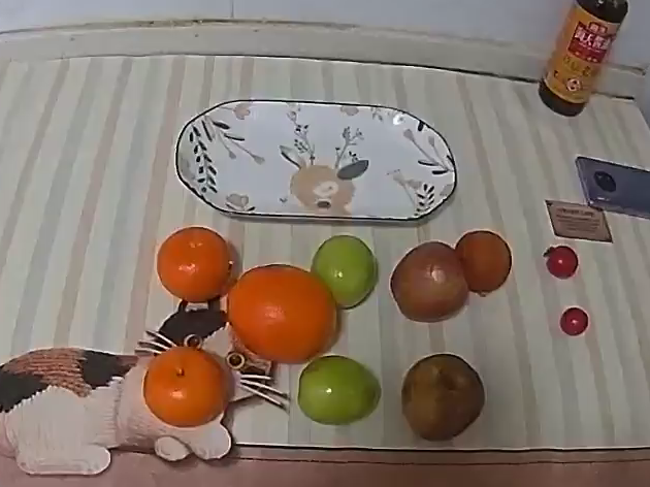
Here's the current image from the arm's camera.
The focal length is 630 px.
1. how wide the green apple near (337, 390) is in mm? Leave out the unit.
63
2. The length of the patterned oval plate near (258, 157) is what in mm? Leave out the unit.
281
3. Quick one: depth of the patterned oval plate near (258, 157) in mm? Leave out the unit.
623
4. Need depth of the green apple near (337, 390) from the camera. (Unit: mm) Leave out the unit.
465
